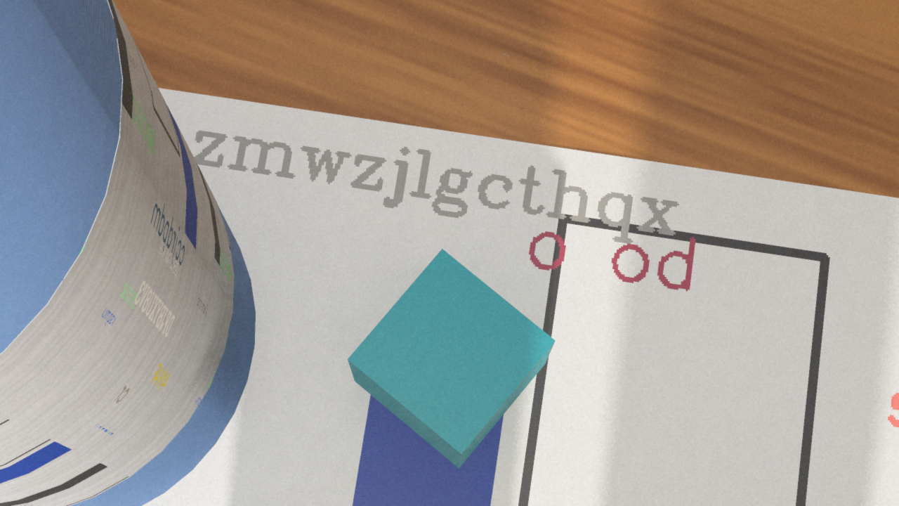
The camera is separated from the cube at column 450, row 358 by 31.8 centimeters.
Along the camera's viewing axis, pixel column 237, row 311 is 31.8 centimeters out.
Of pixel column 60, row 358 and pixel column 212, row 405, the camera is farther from pixel column 212, row 405.
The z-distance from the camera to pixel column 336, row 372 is 34.8 centimeters.
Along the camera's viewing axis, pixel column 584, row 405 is 34.7 centimeters out.
